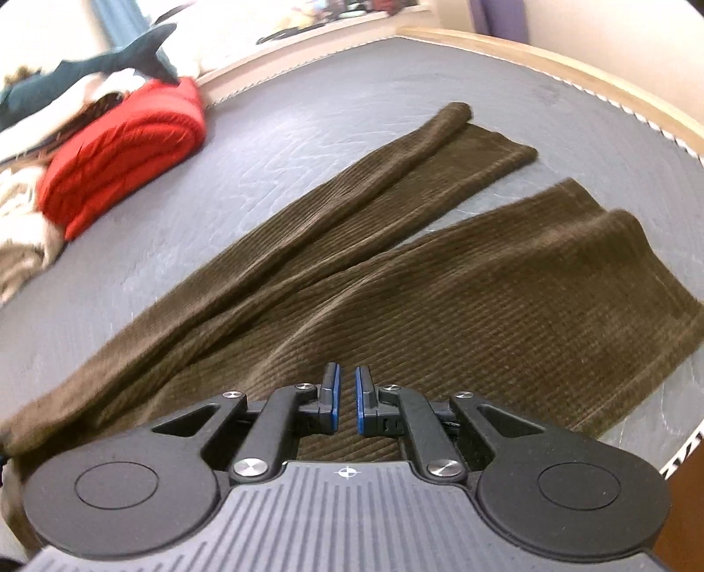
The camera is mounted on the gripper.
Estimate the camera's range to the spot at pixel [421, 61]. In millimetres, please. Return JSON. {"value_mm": 775}
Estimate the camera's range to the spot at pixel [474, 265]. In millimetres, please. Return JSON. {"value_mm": 279}
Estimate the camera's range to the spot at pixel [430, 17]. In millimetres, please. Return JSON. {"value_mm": 1107}
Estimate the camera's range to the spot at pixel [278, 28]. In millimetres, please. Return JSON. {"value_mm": 1179}
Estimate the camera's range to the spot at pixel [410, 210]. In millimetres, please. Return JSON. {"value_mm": 358}
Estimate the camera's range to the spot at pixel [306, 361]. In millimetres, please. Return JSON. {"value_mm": 266}
